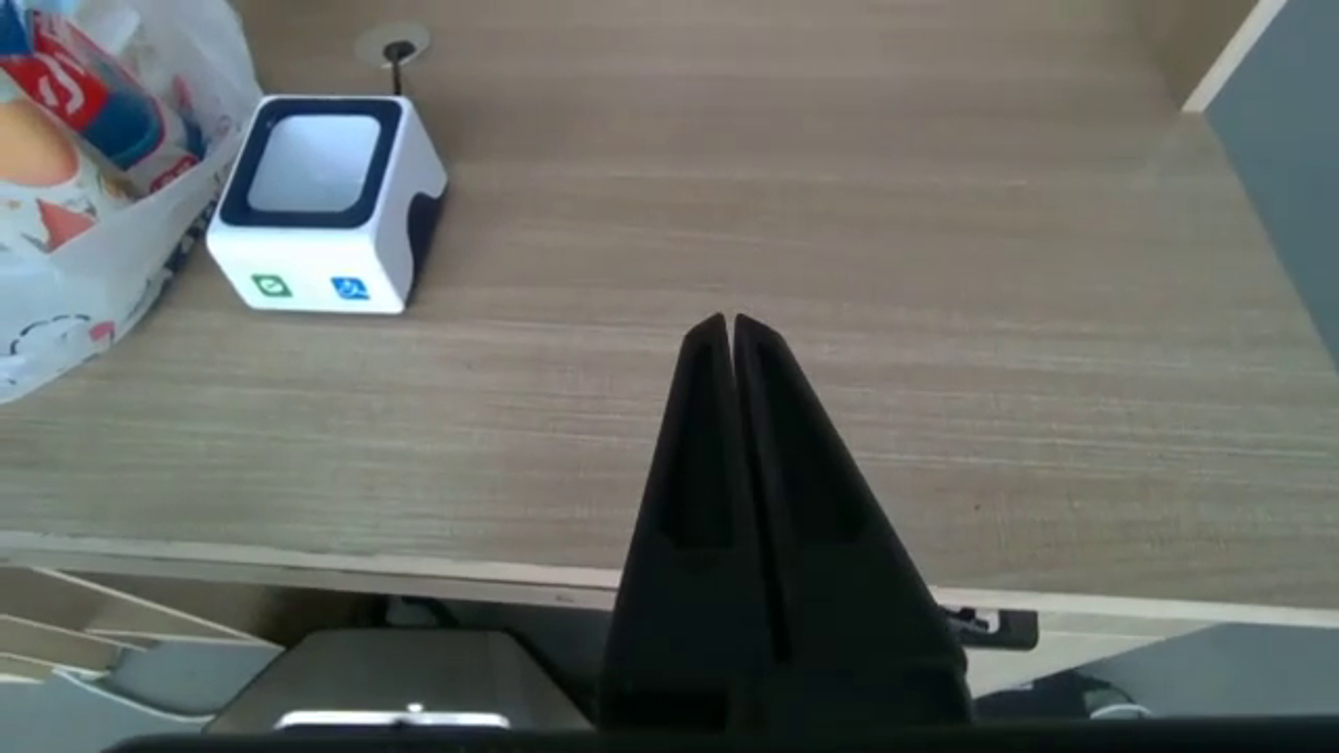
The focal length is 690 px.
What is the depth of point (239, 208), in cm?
38.2
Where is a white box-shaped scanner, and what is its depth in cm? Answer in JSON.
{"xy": [323, 226], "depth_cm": 37.4}
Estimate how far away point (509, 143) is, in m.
0.530
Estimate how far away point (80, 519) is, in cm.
35.8
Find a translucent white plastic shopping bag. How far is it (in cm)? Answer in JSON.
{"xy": [76, 291], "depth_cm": 36.0}
